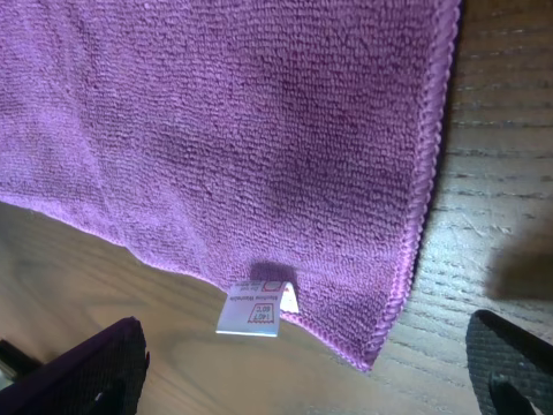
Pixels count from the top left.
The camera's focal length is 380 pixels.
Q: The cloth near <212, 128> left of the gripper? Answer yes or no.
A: yes
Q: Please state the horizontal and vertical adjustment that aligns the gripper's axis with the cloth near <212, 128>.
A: 2.9 centimeters to the left / 4.3 centimeters up
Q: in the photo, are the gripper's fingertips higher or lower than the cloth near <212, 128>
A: lower
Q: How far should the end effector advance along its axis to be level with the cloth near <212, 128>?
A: 5.3 centimeters
